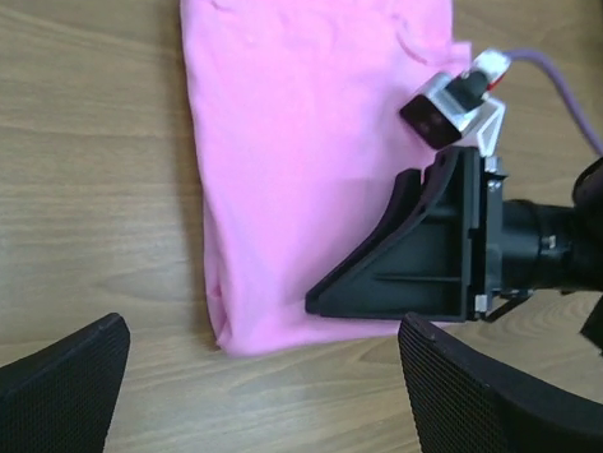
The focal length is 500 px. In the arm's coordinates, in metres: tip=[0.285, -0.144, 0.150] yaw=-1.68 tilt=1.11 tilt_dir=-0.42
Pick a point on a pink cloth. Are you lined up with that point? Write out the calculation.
Pink cloth: pixel (310, 45)
Spot straight below the gripper: (136, 329)
Gap right in the image: about 0.100 m
Gap up in the image: about 0.185 m
Image right, in the arm's axes = (cos(yaw), sin(yaw)) = (cos(-1.68), sin(-1.68)) = (-0.109, -0.994)
Image up, in the arm's axes = (-sin(yaw), cos(yaw)) = (0.994, -0.109)
Move = gap right * image right + gap up * image up = 0.100 * (-0.109, -0.994) + 0.185 * (0.994, -0.109) = (0.173, -0.120) m
New position = tip + move = (0.285, -0.144) + (0.173, -0.120) = (0.458, -0.264) m
Distance to move = sqrt(0.173^2 + (-0.120)^2) = 0.211 m
Lined up (within 0.02 m)? 0.211 >= 0.02, so no
